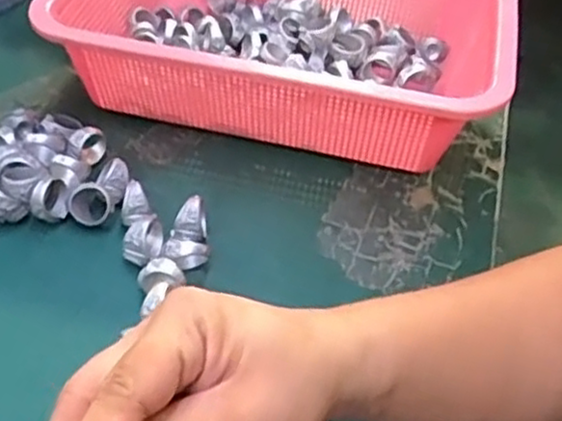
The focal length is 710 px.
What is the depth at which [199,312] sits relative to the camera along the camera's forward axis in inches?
9.64

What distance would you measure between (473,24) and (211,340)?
1.251 feet

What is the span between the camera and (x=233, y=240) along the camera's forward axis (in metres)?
0.422

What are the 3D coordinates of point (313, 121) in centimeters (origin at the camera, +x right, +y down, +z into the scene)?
(2.0, -5.5, 44.3)

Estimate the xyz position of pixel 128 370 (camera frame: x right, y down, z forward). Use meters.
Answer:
(-0.050, 0.053, 0.229)

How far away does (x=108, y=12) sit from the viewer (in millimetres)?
510

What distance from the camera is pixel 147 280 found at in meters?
0.378

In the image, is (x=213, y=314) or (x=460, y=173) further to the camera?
(x=460, y=173)

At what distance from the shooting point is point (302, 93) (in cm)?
41.0

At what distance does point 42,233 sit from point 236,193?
12.0 cm

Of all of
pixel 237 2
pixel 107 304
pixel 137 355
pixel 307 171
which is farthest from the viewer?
pixel 237 2

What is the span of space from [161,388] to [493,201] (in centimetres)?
30.3

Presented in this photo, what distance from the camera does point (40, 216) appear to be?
412mm

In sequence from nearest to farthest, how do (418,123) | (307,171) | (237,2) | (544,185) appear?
(418,123) < (307,171) < (237,2) < (544,185)

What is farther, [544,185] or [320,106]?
[544,185]

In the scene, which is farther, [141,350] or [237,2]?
[237,2]

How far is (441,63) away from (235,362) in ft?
1.263

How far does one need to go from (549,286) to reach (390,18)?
0.310 metres

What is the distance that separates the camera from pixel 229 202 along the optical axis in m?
0.438

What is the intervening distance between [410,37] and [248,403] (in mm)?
398

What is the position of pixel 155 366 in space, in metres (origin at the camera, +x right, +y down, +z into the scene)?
(-0.042, 0.052, 0.231)

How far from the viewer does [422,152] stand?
44.9 centimetres

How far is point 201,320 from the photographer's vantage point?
9.61 inches
